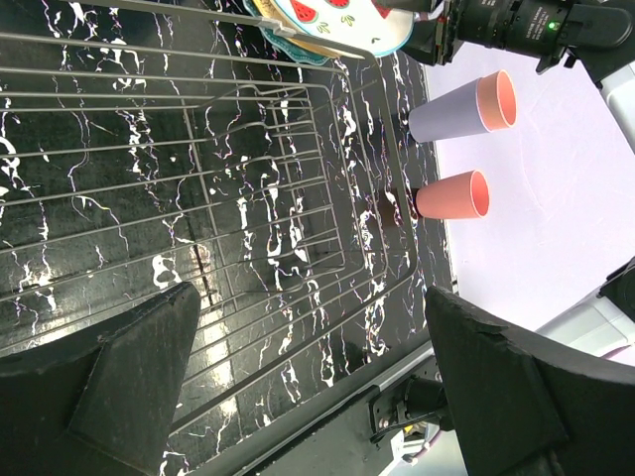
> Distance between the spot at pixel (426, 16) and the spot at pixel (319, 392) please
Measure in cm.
The distance is about 47.2 cm.
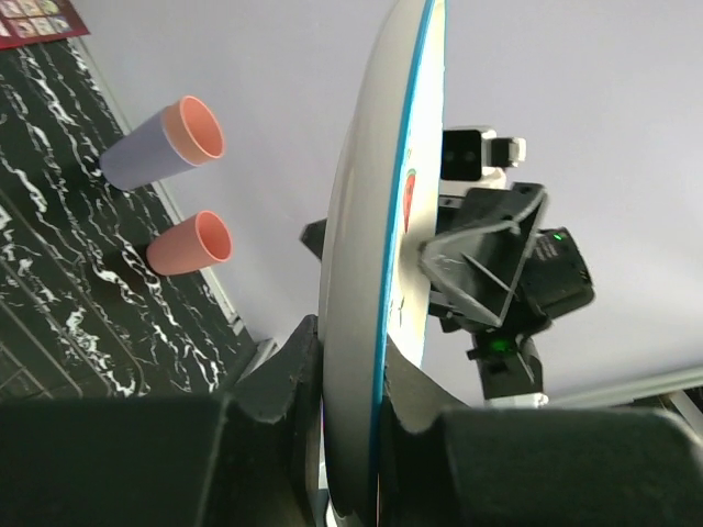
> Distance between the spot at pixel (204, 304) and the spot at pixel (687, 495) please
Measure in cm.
The distance is about 74.0 cm.
